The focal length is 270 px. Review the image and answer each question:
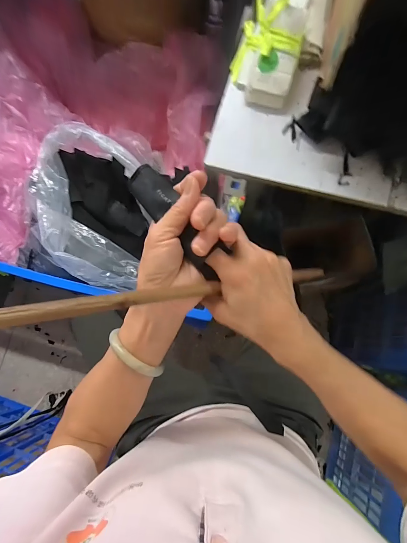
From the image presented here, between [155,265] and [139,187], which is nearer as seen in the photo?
[155,265]

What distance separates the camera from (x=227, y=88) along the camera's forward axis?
0.468 meters

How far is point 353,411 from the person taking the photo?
24.4 cm

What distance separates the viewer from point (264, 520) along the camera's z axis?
17.8 centimetres

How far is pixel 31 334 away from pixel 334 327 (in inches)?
44.40

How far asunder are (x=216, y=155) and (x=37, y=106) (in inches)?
25.36

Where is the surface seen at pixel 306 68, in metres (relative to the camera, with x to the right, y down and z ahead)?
(0.155, -0.307, 0.482)

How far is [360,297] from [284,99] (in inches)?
24.51

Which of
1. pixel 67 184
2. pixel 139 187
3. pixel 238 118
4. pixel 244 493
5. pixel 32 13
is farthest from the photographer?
pixel 32 13

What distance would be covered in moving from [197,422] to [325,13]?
0.649m

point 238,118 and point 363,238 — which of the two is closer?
point 238,118

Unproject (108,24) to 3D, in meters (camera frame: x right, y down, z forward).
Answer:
(-0.254, -0.626, 0.781)

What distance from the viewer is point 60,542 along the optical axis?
152 millimetres

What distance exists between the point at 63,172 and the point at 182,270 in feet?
1.859

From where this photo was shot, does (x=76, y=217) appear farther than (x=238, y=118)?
Yes

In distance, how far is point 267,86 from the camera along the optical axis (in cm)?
44.4

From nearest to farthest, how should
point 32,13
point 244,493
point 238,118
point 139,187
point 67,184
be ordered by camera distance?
point 244,493 < point 139,187 < point 238,118 < point 67,184 < point 32,13

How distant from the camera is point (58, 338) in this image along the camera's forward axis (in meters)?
1.012

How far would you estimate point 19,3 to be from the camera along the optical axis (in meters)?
0.732

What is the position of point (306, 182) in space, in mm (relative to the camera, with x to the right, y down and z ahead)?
(147, -122, 429)

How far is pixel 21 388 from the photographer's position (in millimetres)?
949

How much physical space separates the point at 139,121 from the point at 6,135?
0.371 metres

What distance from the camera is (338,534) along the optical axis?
0.167 meters
